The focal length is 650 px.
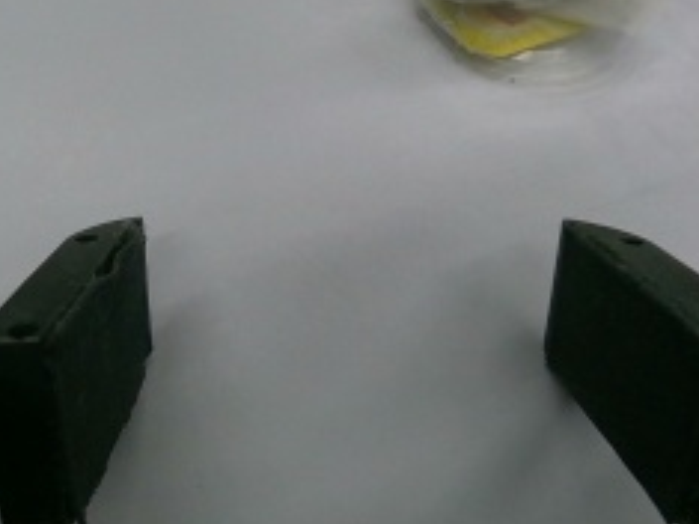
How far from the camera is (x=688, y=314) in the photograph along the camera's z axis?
68 mm

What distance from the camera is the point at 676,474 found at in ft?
0.229

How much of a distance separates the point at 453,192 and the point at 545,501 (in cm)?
5.6

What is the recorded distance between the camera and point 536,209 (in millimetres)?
125

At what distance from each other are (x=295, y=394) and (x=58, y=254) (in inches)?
1.77

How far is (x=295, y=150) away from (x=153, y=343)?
4.7cm

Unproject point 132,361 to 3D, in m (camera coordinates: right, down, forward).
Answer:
(-0.029, 0.013, 0.085)

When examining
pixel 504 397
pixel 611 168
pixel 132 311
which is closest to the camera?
pixel 132 311

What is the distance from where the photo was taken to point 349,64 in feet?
0.457

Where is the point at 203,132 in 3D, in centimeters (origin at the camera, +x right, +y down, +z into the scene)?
(-3.0, -2.6, 12.8)

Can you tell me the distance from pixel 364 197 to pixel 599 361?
0.055 m

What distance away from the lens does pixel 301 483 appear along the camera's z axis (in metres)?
0.100

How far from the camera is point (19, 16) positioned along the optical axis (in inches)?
5.49

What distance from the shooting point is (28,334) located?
6.4cm

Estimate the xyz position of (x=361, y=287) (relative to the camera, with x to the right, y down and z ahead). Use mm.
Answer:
(2, 4, 115)

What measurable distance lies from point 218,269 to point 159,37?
0.060 metres

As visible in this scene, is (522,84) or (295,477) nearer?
(295,477)

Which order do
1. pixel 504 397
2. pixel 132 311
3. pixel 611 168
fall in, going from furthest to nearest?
1. pixel 611 168
2. pixel 504 397
3. pixel 132 311

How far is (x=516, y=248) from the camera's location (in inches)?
4.77

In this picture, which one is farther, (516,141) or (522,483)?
(516,141)

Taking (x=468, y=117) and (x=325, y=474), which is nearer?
(x=325, y=474)

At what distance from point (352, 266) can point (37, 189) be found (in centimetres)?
6.3

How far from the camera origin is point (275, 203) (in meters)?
0.122
